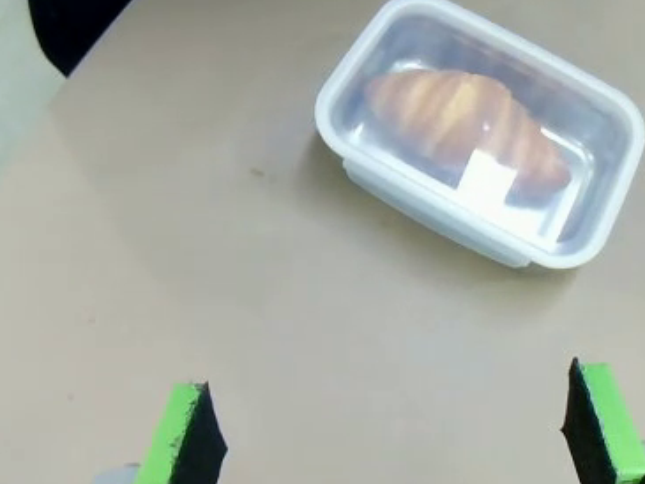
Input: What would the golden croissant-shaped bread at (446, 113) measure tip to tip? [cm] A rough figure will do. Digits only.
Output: 13
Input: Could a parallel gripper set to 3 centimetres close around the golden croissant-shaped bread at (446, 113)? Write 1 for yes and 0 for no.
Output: 0
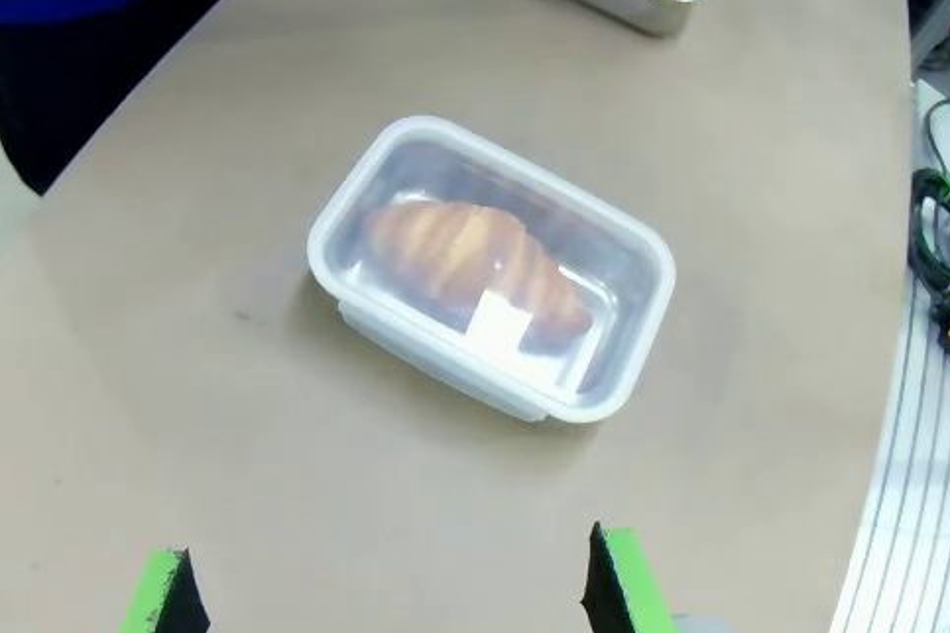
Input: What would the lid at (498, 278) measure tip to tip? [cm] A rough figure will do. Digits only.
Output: 20
